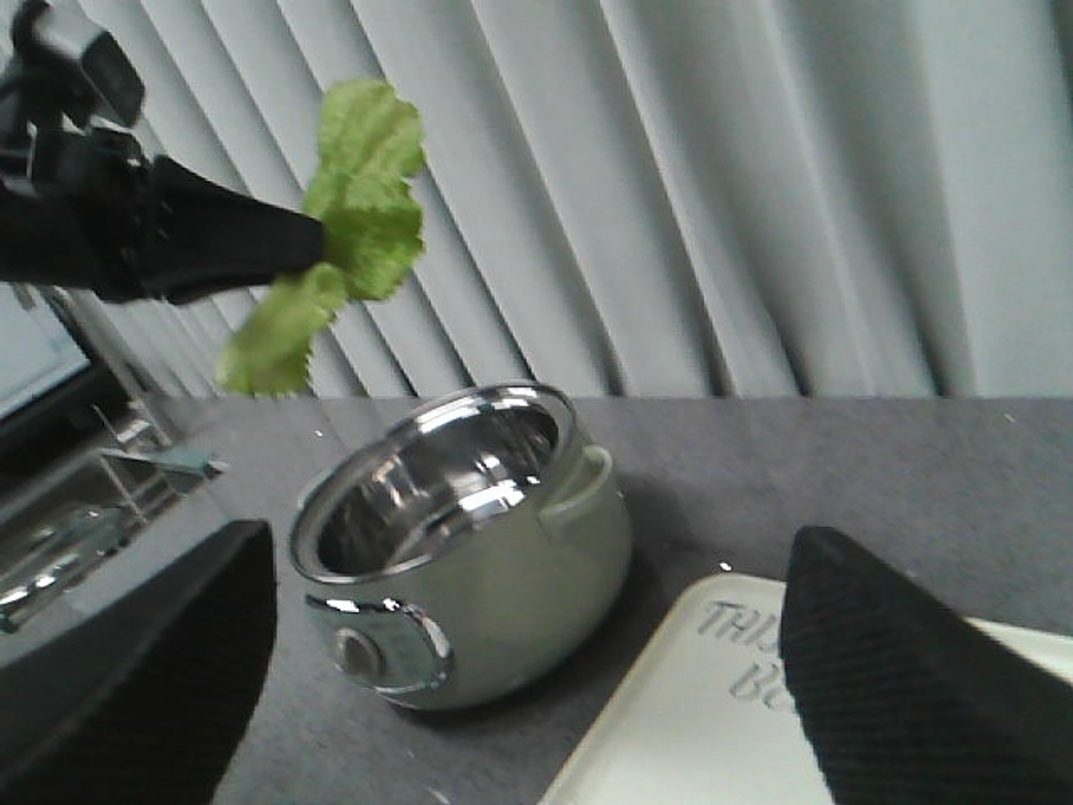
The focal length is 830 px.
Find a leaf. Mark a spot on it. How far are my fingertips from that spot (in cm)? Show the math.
Where the fingertips would meet: at (537, 584), depth ≈ 12.0 cm
Leaf: at (265, 356), depth ≈ 36.3 cm
Forward = object depth - fingertip depth = 36.3 - 12.0 = 24.3 cm
Right of the fingertips ≈ -11.9 cm
Down from the fingertips ≈ -3.9 cm
Distance = √(forward² + right² + down²) = √(24.3² + (-11.9)² + (-3.9)²) = 27.3 cm
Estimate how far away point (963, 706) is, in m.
0.077
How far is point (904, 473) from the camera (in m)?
0.626
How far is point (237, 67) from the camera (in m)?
0.910
